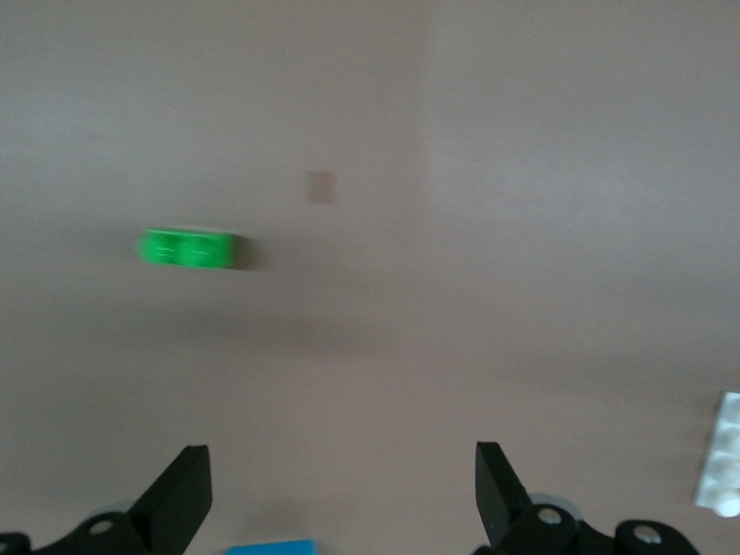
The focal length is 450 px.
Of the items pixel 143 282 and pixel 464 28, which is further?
pixel 143 282

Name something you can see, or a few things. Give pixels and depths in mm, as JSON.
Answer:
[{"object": "green brick", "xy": [187, 248], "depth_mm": 387}]

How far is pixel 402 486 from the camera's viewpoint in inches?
18.76

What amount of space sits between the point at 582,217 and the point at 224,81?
0.359 meters

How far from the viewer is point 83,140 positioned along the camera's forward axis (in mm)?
425

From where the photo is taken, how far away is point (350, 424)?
0.466 m

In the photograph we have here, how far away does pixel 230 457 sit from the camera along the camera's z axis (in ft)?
1.562

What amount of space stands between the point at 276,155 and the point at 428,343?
23.4 centimetres

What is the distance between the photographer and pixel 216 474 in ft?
1.574

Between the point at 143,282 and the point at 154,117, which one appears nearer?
the point at 154,117

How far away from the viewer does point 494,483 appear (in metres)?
0.124

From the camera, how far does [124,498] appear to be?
48.8cm

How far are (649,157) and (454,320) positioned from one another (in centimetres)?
23.6

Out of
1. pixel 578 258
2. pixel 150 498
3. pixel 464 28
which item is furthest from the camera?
pixel 578 258

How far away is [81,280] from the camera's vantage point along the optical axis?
17.63 inches

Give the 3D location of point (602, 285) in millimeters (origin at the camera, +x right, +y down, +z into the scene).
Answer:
(224, 2, 434)

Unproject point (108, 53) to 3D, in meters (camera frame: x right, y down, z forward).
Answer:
(-0.246, -0.212, 0.411)

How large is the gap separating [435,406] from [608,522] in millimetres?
230
